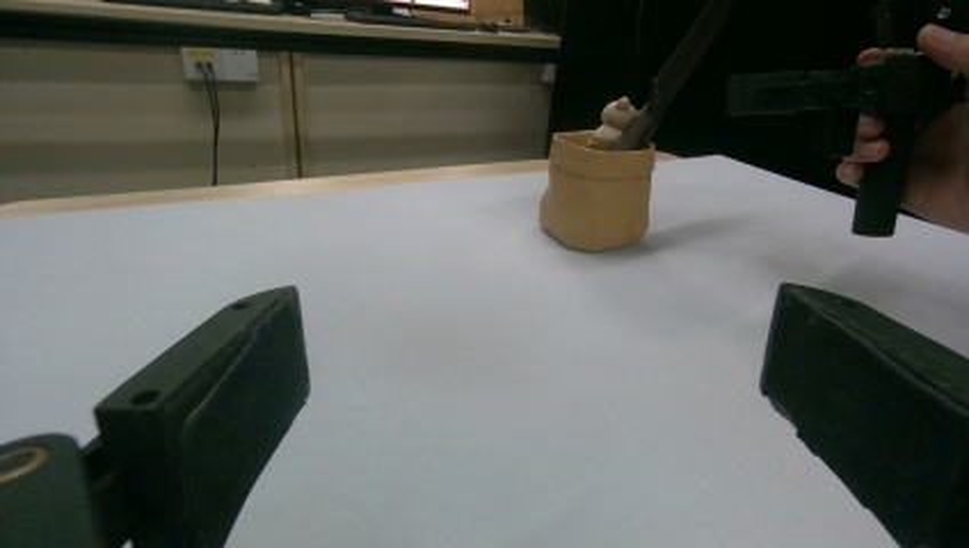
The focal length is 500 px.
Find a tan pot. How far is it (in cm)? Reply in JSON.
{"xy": [593, 211], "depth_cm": 35.6}
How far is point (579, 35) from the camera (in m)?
1.401
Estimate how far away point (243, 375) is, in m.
0.072
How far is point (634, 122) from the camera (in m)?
0.372
